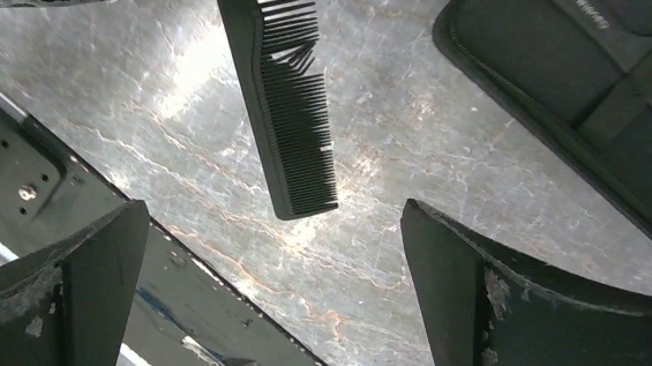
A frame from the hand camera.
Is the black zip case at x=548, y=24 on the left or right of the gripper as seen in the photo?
right
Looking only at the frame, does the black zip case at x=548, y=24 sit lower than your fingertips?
no
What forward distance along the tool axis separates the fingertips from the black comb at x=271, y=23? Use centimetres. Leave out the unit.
3.2
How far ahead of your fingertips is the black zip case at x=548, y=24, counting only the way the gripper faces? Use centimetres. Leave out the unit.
12.9
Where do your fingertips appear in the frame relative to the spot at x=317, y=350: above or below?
above
